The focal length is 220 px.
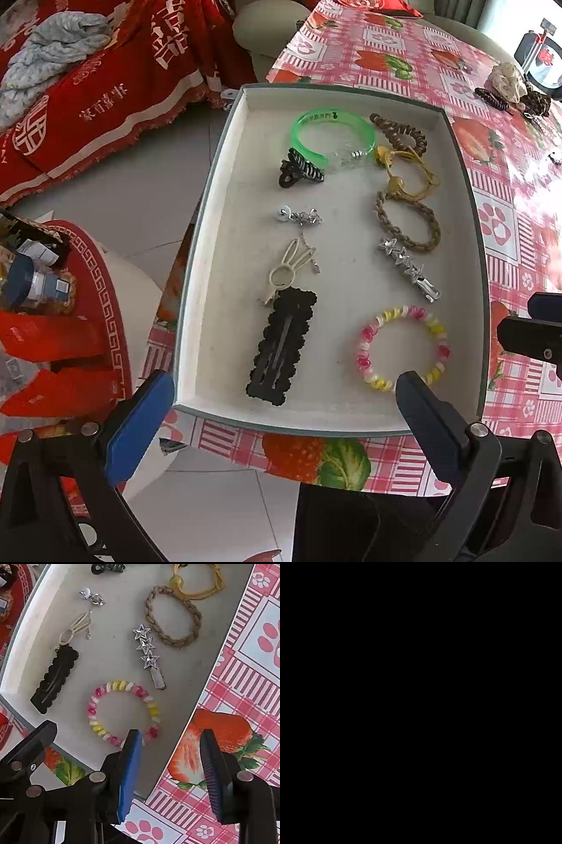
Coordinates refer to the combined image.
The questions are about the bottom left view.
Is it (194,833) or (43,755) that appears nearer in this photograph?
(43,755)

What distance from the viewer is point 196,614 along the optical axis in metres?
0.173

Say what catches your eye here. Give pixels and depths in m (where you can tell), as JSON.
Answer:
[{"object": "pastel bead bracelet", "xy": [122, 712]}, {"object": "shallow white tray", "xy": [41, 610], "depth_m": 0.224}, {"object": "star clip", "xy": [147, 649], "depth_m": 0.187}]

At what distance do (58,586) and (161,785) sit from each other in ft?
0.828

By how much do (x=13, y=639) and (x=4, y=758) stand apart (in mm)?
159

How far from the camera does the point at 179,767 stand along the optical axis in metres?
0.196

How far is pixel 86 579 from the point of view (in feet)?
0.691

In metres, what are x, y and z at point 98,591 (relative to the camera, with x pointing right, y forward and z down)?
(-0.047, 0.206, -0.118)

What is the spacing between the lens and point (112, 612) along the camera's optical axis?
0.201m

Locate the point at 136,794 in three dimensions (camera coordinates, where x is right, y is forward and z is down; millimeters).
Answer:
(-5, 173, 77)

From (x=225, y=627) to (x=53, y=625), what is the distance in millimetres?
188

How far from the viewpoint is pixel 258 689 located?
0.169 m

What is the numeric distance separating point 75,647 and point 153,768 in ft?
0.470

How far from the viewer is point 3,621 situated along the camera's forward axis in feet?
1.688

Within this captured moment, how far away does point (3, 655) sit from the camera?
0.233m

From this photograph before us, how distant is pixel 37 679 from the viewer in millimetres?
237

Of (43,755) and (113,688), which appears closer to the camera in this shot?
(43,755)
